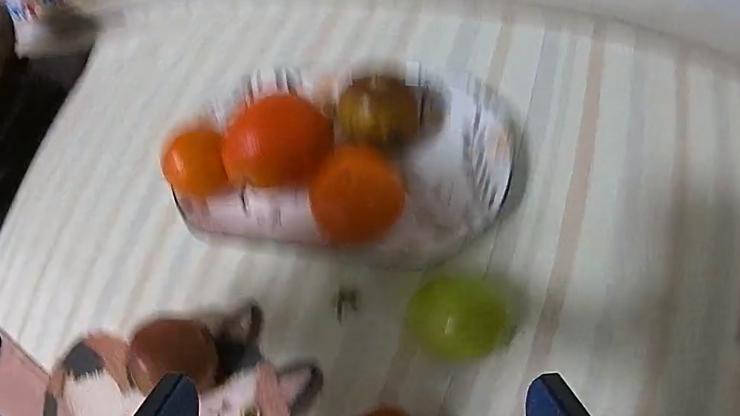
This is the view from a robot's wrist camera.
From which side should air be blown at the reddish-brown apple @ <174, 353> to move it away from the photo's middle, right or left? right
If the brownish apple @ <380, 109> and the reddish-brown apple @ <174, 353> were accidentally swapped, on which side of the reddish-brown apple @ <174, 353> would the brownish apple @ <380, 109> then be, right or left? left
